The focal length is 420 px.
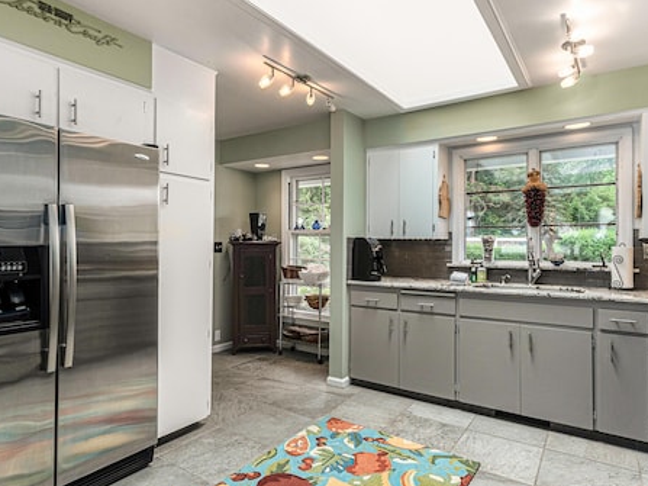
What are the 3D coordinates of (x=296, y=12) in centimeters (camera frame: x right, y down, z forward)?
(-17, -147, 266)

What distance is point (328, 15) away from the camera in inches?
110

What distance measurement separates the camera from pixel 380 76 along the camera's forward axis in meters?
3.55

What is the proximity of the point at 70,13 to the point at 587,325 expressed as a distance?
3709 mm

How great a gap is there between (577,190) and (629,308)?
1193 mm

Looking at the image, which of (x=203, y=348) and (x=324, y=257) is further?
(x=324, y=257)

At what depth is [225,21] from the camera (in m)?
2.39

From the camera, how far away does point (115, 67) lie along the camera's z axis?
248 centimetres

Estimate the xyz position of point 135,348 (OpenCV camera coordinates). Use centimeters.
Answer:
(-107, 60, 240)

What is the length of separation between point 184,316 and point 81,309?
31.9 inches

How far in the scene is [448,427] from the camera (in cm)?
306

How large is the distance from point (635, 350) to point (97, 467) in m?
3.27

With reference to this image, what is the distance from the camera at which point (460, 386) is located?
3.36 metres

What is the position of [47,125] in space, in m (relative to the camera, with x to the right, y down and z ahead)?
(-1.37, -0.58, 2.09)

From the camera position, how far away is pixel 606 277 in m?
3.32

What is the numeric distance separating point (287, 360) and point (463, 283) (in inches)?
88.9

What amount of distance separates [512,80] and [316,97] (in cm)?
161

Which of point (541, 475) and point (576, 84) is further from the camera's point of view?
point (576, 84)

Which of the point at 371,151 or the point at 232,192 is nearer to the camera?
the point at 371,151

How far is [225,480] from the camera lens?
2335 mm

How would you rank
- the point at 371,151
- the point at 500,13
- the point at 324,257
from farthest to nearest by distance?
the point at 324,257, the point at 371,151, the point at 500,13

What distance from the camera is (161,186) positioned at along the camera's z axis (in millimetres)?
2726

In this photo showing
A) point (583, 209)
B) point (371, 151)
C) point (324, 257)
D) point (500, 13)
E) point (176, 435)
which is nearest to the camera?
point (500, 13)
